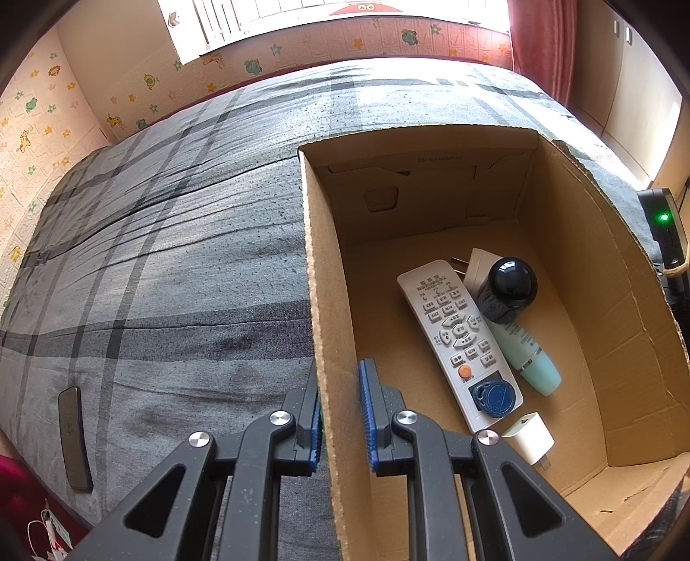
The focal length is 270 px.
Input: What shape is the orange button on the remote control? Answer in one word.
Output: Round
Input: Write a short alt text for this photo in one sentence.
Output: A two-jawed gripper reaches over a bed beside an open cardboard box holding a remote control and other small items.
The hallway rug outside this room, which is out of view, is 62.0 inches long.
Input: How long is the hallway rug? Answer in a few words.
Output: 62.0 inches
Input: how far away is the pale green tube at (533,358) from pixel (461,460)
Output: 14 cm
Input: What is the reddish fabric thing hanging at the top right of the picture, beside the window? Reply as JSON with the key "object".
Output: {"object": "curtain"}
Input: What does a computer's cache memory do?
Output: It keeps frequently used data close to the processor so it can be reached faster.
